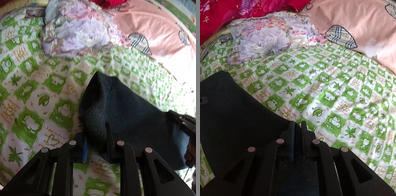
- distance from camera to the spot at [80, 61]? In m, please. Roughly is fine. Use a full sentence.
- The camera is separated from the spot at [80, 61] by 0.23 meters.
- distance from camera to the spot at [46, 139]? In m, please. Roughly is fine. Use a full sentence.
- The camera is separated from the spot at [46, 139] by 0.10 meters.
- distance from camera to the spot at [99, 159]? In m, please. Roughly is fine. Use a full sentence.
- The camera is separated from the spot at [99, 159] by 0.11 meters.
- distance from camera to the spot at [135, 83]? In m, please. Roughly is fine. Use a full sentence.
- The camera is separated from the spot at [135, 83] by 0.28 meters.
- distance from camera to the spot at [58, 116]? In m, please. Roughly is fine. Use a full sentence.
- The camera is separated from the spot at [58, 116] by 0.13 meters.
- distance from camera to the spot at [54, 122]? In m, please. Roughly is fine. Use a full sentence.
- The camera is separated from the spot at [54, 122] by 0.12 meters.
